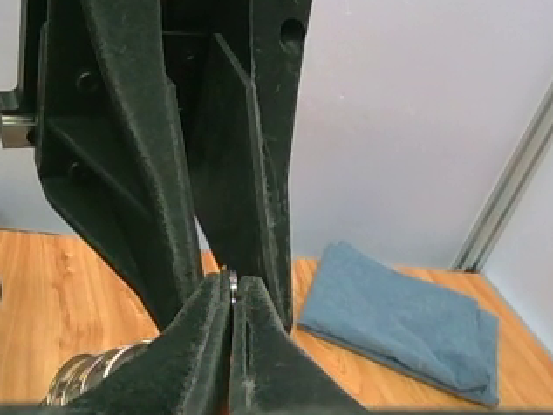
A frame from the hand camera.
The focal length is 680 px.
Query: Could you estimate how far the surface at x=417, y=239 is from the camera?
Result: Somewhere near 104.8 centimetres.
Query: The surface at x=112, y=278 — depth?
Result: The surface at x=112, y=278 sits about 75.2 centimetres away.
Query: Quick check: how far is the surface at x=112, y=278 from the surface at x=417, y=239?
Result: ~49.8 centimetres
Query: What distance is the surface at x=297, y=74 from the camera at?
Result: Roughly 18.0 centimetres.
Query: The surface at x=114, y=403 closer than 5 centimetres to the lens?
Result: No
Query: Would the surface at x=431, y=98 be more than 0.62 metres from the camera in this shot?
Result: Yes
